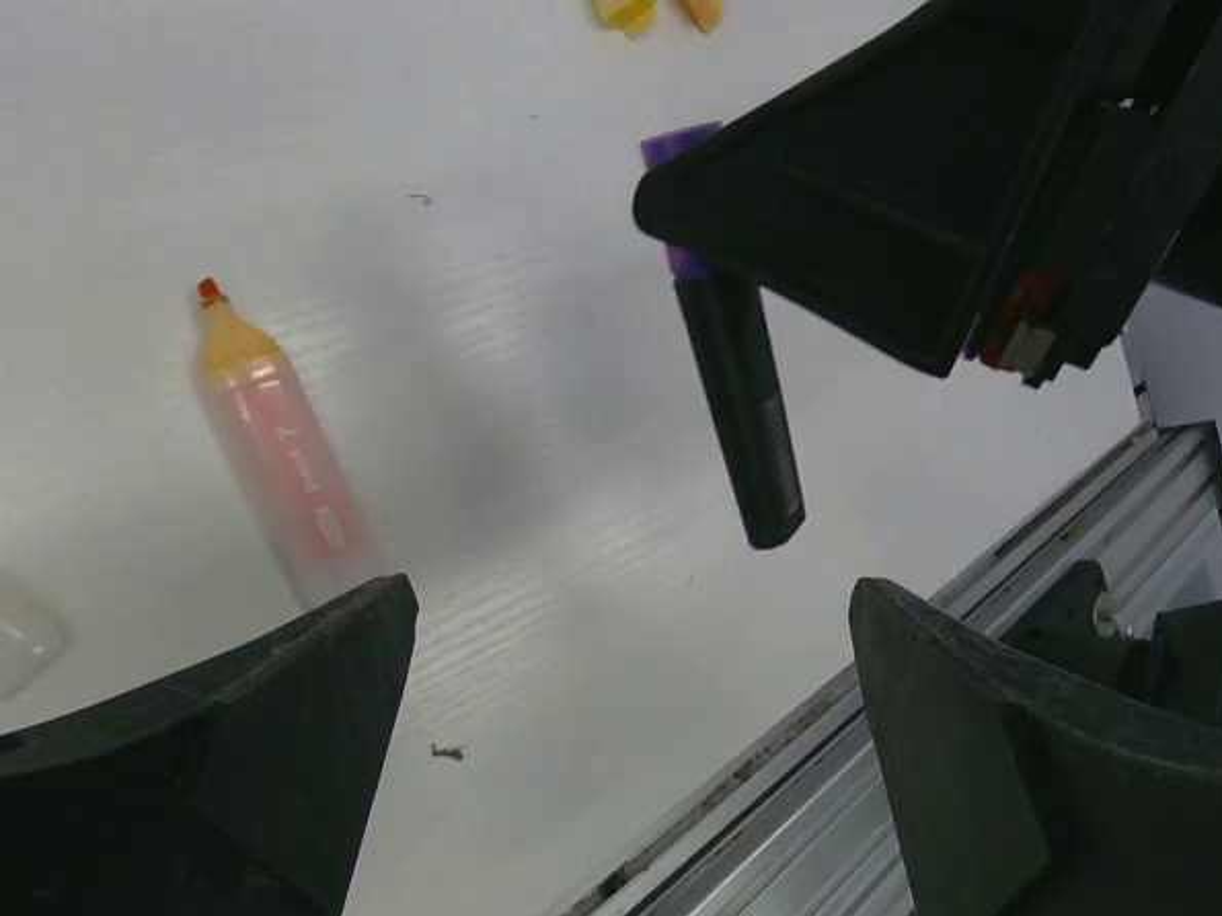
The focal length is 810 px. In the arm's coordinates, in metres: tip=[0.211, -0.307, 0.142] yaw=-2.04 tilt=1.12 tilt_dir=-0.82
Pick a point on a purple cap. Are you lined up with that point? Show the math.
Purple cap: pixel (664, 148)
Where the gripper would land if it went straight down: (404, 594)
Error right in the picture ≈ 0.014 m
Error up in the picture ≈ 0.096 m
Picture right, in the arm's axes = (cos(yaw), sin(yaw)) = (cos(-2.04), sin(-2.04)) = (-0.452, -0.892)
Picture up, in the arm's axes = (-sin(yaw), cos(yaw)) = (0.892, -0.452)
Move = error right * picture right + error up * picture up = 0.014 * (-0.452, -0.892) + 0.096 * (0.892, -0.452) = (0.079, -0.056) m
Goal = tip + move = (0.211, -0.307) + (0.079, -0.056) = (0.290, -0.363) m
Length of the move = sqrt(0.079^2 + (-0.056)^2) = 0.097 m
Lined up (within 0.02 m)? 0.097 >= 0.02, so no
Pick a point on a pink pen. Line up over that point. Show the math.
Pink pen: pixel (280, 452)
Where the gripper would land if it went straight down: (404, 594)
Error right in the picture ≈ -0.041 m
Error up in the picture ≈ 0.040 m
Picture right, in the arm's axes = (cos(yaw), sin(yaw)) = (cos(-2.04), sin(-2.04)) = (-0.452, -0.892)
Picture up, in the arm's axes = (-sin(yaw), cos(yaw)) = (0.892, -0.452)
Move = error right * picture right + error up * picture up = -0.041 * (-0.452, -0.892) + 0.040 * (0.892, -0.452) = (0.054, 0.018) m
Goal = tip + move = (0.211, -0.307) + (0.054, 0.018) = (0.265, -0.289) m
Length of the move = sqrt(0.054^2 + 0.018^2) = 0.057 m
Lined up before moving (within 0.02 m)? 0.057 >= 0.02, so no
